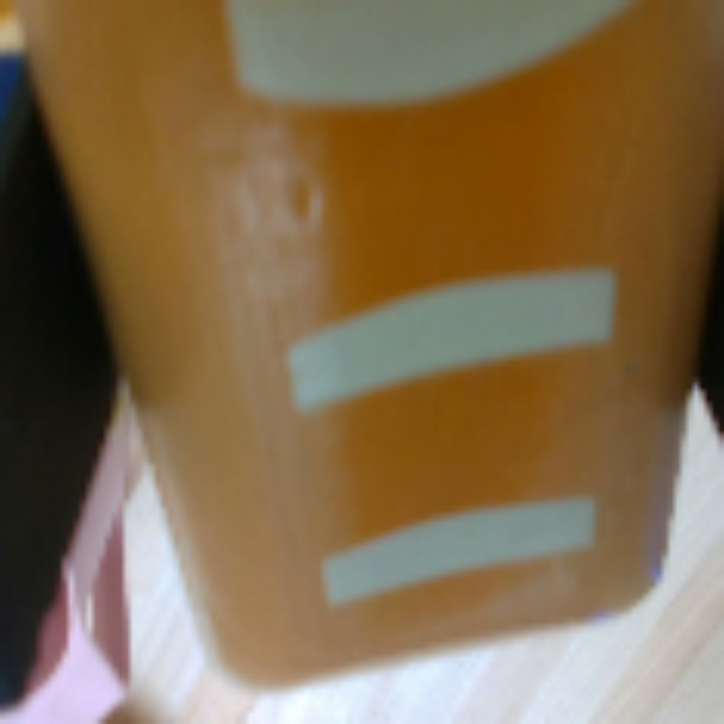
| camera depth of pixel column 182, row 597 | 16 inches |
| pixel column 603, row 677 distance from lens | 17 inches |
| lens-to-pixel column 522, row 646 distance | 17 inches |
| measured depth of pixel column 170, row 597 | 16 inches |
